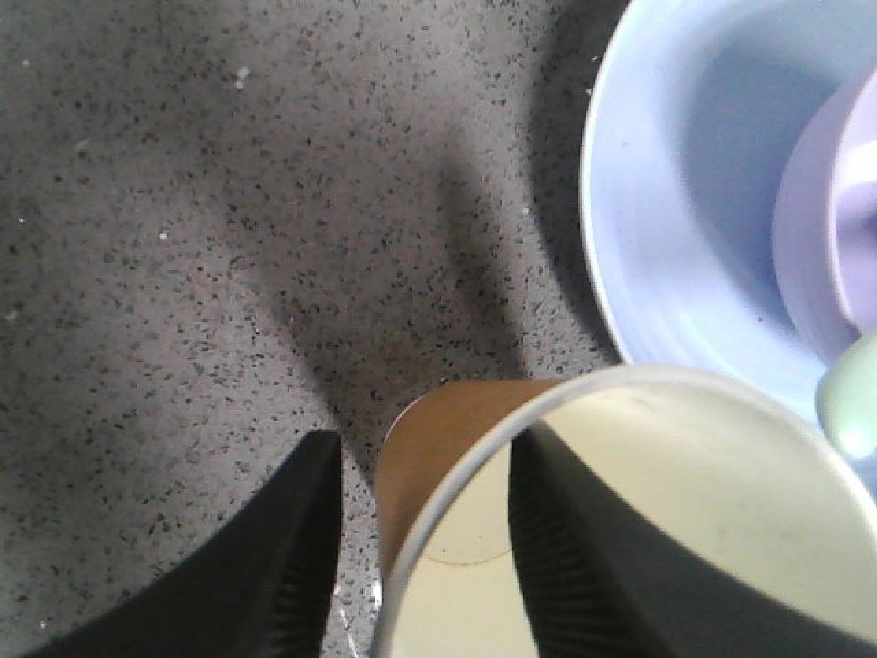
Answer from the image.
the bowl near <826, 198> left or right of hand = right
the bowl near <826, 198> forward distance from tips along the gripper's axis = 8.6 cm
